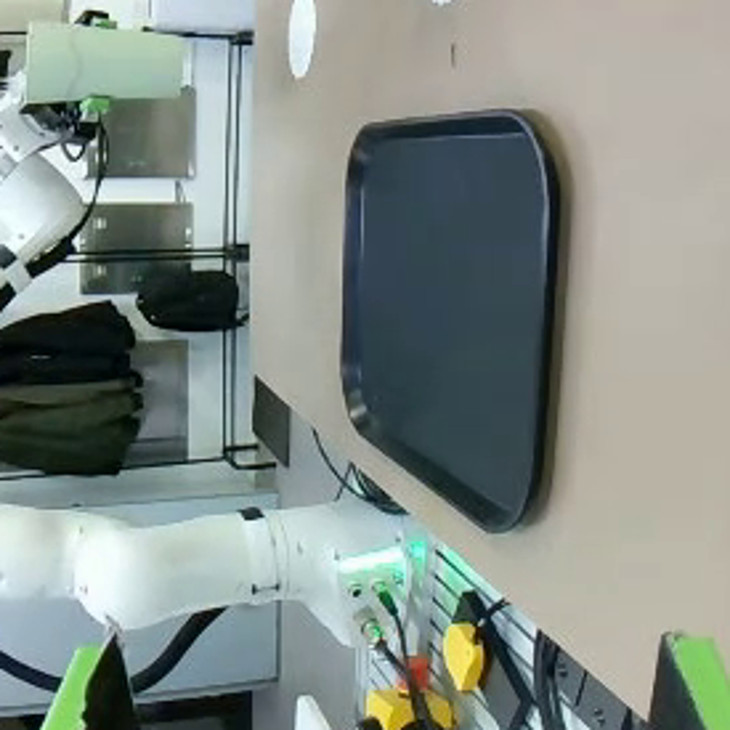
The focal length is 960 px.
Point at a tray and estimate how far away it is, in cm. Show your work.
Position in the image: (449, 277)
Opposite edges: (442, 495), (456, 119)
Size in the image = √((456 − 442)² + (495 − 119)²) = 376 px
Real size ≈ 26.2 cm
Depth = focal length × real size / size in the image = 960 × 26.2 / 376 = 66.9 cm
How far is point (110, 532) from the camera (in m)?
0.997
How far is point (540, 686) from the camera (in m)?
0.848
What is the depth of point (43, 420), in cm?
407.0
